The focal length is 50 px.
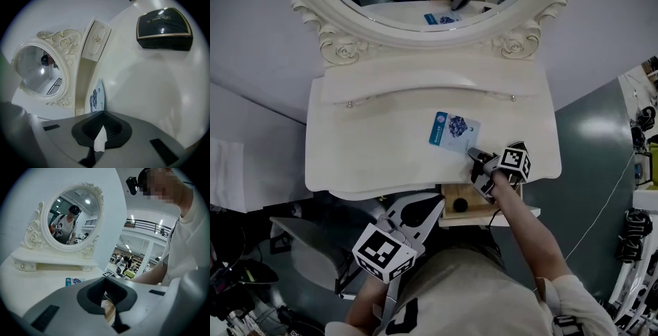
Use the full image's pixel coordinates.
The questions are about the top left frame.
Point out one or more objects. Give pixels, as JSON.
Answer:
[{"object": "black case", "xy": [163, 29]}]

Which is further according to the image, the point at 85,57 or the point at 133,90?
the point at 85,57

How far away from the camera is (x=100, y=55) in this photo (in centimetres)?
19.7

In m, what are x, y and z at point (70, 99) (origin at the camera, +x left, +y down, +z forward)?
(0.320, 0.122, 0.407)

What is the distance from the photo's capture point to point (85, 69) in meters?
0.289

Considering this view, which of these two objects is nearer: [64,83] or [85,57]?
[85,57]

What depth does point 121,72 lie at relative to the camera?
8.9cm

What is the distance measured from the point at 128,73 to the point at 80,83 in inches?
13.27

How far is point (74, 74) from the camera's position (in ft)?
0.999

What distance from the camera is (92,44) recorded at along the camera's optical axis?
15.4cm

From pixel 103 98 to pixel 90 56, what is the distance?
7.01 inches

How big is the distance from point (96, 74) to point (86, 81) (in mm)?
166

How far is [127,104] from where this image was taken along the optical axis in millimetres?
71

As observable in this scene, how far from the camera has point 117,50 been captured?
107 millimetres

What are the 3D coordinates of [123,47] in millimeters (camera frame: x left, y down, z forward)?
(-41, -85, 89)

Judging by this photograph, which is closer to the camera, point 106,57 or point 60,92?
point 106,57

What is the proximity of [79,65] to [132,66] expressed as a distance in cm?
20.0

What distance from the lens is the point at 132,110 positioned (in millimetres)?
61
